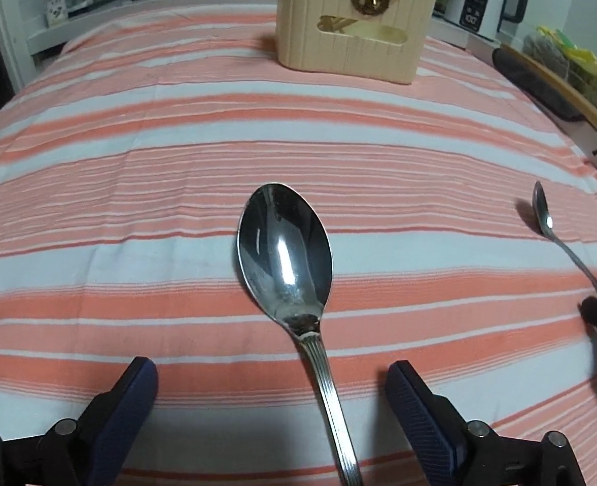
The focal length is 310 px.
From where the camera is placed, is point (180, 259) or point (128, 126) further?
point (128, 126)

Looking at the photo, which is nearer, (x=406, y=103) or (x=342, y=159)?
(x=342, y=159)

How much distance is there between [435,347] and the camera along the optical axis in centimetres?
12.4

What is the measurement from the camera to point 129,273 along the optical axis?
12.9 centimetres

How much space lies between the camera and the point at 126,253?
136 millimetres

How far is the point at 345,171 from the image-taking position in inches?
7.50

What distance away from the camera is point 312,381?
0.110 metres

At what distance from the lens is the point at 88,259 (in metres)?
0.131

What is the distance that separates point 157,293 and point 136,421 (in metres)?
0.060

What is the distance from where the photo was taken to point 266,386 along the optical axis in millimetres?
107

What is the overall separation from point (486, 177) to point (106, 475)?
0.282 metres

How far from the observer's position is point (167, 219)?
5.95 inches

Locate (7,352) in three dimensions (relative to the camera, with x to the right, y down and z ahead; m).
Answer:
(-0.137, 0.048, 0.093)

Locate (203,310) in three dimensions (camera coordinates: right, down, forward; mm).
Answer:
(-39, 28, 123)

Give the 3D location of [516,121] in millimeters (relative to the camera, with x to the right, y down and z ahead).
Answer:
(290, -168, 319)

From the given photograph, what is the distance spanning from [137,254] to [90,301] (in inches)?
1.29

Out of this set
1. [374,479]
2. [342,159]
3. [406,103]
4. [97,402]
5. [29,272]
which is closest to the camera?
[97,402]

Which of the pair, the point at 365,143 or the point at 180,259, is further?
the point at 365,143

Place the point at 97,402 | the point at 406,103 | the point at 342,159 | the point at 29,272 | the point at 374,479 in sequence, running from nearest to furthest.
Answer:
the point at 97,402, the point at 374,479, the point at 29,272, the point at 342,159, the point at 406,103

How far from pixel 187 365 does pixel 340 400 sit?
0.060m

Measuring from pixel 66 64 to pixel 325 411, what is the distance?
0.573 m

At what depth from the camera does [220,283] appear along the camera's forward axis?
0.434 feet

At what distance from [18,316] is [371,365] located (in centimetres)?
16.9
